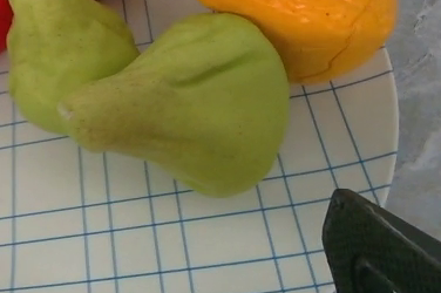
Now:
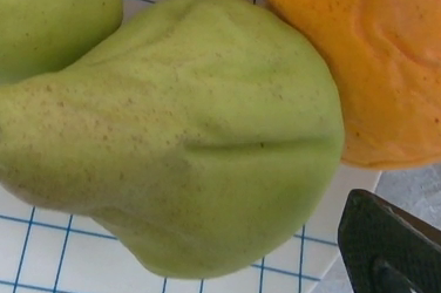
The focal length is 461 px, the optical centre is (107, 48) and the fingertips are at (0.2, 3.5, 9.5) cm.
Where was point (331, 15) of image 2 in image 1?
out of view
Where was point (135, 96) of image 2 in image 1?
[133, 72]
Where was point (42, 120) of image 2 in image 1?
[85, 91]
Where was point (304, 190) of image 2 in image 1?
[258, 84]
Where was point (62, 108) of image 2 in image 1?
[94, 85]
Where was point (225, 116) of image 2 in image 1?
[185, 61]
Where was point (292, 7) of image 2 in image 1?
[217, 3]
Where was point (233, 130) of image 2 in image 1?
[192, 66]
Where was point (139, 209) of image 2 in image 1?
[159, 125]
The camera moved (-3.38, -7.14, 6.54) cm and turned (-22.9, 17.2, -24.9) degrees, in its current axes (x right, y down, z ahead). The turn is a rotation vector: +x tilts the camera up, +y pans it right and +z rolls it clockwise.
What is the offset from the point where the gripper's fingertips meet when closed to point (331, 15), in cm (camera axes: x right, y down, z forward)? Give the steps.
Match in image 1: out of view, so can't triangulate
Estimated depth ≈ 10.2 cm
Right of the camera = (x − centre x) × depth ÷ focal length = (331 − 107) × 10.2 ÷ 461 = 5.0 cm
Down from the camera = (y − centre y) × depth ÷ focal length = (15 − 48) × 10.2 ÷ 461 = -0.7 cm
Offset = (right, down, depth) − fingertips = (5.0, -0.7, 10.2) − (0.2, 3.5, 9.5) = (4.8, -4.2, 0.7) cm
Would the fingertips close on that exact spot? no
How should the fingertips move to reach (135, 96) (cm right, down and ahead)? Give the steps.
Match in image 1: (133, 72)
Lens distortion: small
With the camera's turn undone = (133, 72) rotated by (22.9, -17.2, 24.9) degrees = (21, -139)
Disparity in y = -139 − 96 = -235 px
Pixels from centre = -139 − 48 = -187 px
Depth = (focal length × move down − pixels from centre × move ahead) ÷ disparity = (461 × (-7.14) − (-187) × 6.54) ÷ (-235) = (-3291.54 − (-1222.98)) ÷ (-235) = -2068.56 ÷ (-235) = 8.8 cm
Right of the camera = (x − centre x) × depth ÷ focal length = (135 − 107) × 8.8 ÷ 461 = 0.5 cm
Down from the camera = (y − centre y) × depth ÷ focal length = (96 − 48) × 8.8 ÷ 461 = 0.9 cm
Offset = (right, down, depth) − fingertips = (0.5, 0.9, 8.8) − (0.2, 3.5, 9.5) = (0.3, -2.6, -0.7) cm
Would the fingertips close on that exact spot? no
